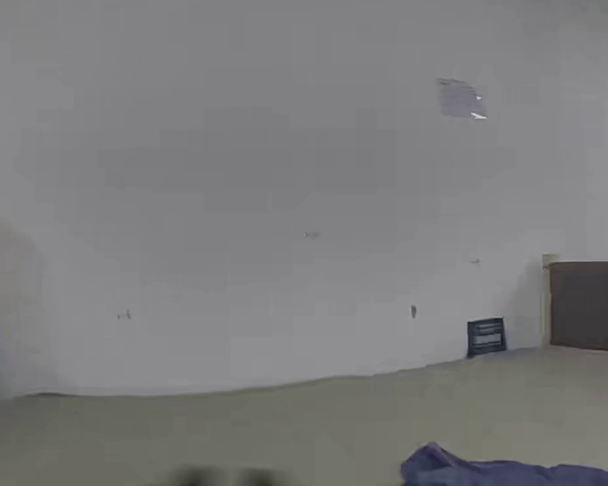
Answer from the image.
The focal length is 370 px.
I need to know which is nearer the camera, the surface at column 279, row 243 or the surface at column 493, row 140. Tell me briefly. It looks like the surface at column 279, row 243 is nearer.
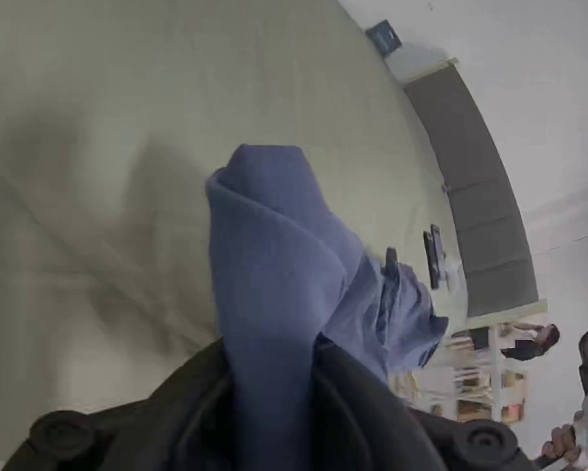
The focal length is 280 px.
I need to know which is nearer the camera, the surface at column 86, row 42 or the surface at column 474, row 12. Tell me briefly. It looks like the surface at column 86, row 42 is nearer.
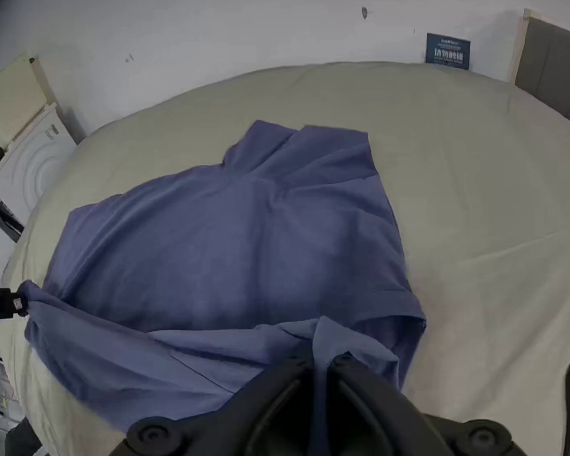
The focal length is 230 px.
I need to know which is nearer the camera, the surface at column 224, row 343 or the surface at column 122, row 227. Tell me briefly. It looks like the surface at column 224, row 343 is nearer.
